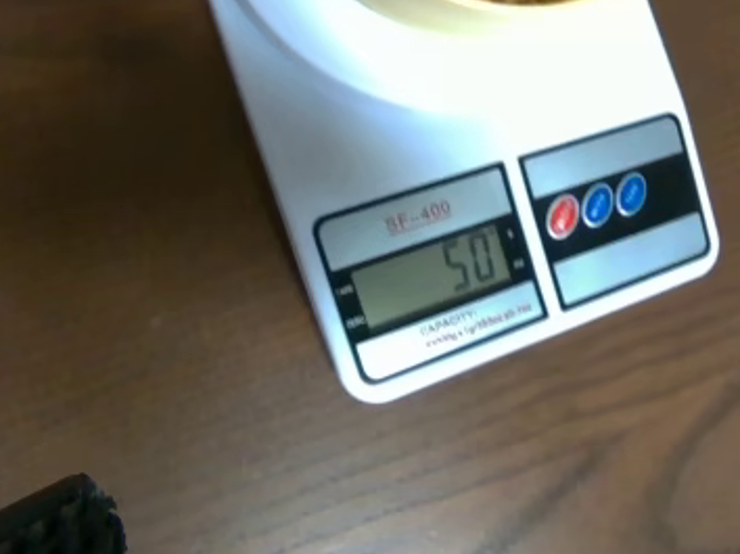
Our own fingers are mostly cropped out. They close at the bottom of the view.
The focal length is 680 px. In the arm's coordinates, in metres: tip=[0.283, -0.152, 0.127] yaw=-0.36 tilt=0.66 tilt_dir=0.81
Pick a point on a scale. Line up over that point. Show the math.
Scale: pixel (481, 159)
Spot straight below the gripper: (325, 447)
Gap right in the picture ≈ 0.044 m
Gap up in the picture ≈ 0.095 m
Picture right, in the arm's axes = (cos(yaw), sin(yaw)) = (cos(-0.36), sin(-0.36)) = (0.936, -0.352)
Picture up, in the arm's axes = (-sin(yaw), cos(yaw)) = (0.352, 0.936)
Move = gap right · picture right + gap up · picture up = 0.044 · (0.936, -0.352) + 0.095 · (0.352, 0.936) = (0.075, 0.073) m
New position = tip + move = (0.283, -0.152) + (0.075, 0.073) = (0.358, -0.079) m
Length of the move = √(0.075² + 0.073²) = 0.105 m
Lined up before moving (within 0.02 m)? 0.105 ≥ 0.02, so no
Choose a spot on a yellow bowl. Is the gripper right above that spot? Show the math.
Yellow bowl: pixel (465, 17)
Spot straight below the gripper: (325, 447)
Gap right in the picture ≈ 0.021 m
Gap up in the picture ≈ 0.114 m
Picture right, in the arm's axes = (cos(yaw), sin(yaw)) = (cos(-0.36), sin(-0.36)) = (0.936, -0.352)
Picture up, in the arm's axes = (-sin(yaw), cos(yaw)) = (0.352, 0.936)
Move = gap right · picture right + gap up · picture up = 0.021 · (0.936, -0.352) + 0.114 · (0.352, 0.936) = (0.060, 0.099) m
New position = tip + move = (0.283, -0.152) + (0.060, 0.099) = (0.343, -0.053) m
Length of the move = √(0.060² + 0.099²) = 0.116 m
Lined up (within 0.02 m)? 0.116 ≥ 0.02, so no
